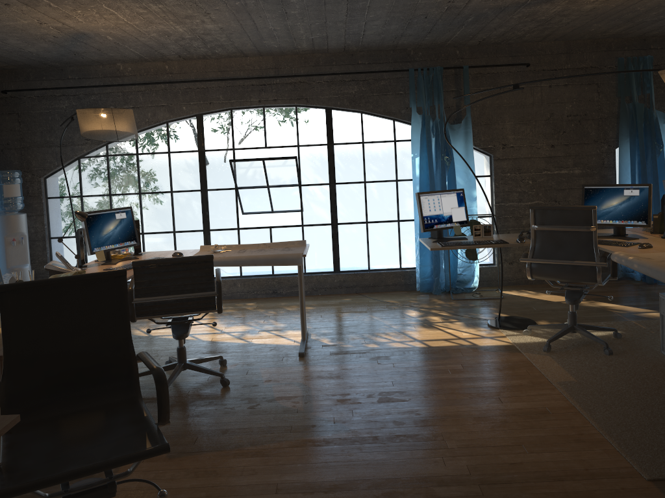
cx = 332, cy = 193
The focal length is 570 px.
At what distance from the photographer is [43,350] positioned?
6.93 feet

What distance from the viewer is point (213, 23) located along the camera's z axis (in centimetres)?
447

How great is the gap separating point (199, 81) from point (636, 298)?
15.3 feet

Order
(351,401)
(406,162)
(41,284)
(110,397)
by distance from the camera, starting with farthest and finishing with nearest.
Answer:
(406,162) → (351,401) → (110,397) → (41,284)

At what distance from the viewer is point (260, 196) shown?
770 inches

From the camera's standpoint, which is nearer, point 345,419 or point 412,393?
point 345,419

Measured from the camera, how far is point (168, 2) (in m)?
3.84

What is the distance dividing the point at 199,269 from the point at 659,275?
260cm

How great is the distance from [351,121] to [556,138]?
13.7 m

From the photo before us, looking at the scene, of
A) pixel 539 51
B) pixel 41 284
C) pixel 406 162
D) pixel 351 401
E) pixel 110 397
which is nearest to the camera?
pixel 41 284

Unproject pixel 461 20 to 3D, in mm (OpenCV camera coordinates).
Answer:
(1074, -1443, 4774)

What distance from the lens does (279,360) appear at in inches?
161

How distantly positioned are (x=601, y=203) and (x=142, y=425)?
3533 millimetres

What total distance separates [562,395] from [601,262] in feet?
3.27

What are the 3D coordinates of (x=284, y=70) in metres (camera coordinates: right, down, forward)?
(-0.49, -1.27, 5.91)

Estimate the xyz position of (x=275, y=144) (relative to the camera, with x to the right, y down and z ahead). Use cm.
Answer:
(-199, -170, 1986)

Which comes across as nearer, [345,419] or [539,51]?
[345,419]

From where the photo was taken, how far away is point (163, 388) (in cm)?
200

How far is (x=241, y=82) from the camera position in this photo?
5.92 metres

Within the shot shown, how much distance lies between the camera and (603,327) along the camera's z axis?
416 centimetres

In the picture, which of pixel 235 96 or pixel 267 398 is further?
pixel 235 96

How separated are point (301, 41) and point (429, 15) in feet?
4.24

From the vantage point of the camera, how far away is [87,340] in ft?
7.17
